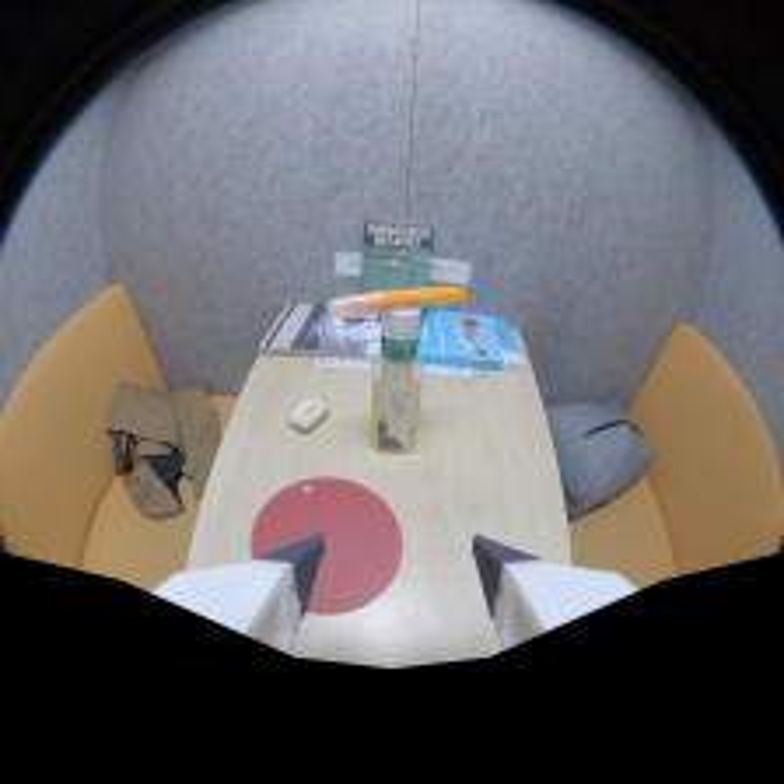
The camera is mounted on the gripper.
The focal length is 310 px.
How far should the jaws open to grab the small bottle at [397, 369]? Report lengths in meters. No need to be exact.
Roughly 0.05 m.

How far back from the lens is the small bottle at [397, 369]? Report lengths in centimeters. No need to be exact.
Roughly 33 cm.

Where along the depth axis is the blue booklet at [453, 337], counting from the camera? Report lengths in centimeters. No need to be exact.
Its depth is about 60 cm.

